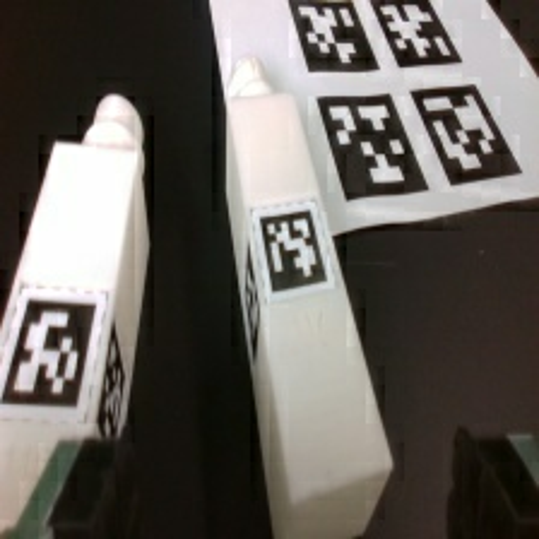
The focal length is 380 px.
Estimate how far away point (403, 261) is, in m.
0.18
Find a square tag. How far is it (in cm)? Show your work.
Pixel: (292, 251)
Opposite edges: (258, 256), (326, 242)
Size in the image = sqrt((326 - 258)**2 + (256 - 242)**2) = 69 px
Physical size ~ 2.5 cm
Depth = focal length * physical size / size in the image = 380 * 2.5 / 69 = 13.8 cm
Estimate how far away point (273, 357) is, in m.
0.12
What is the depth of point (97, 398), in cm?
10.9
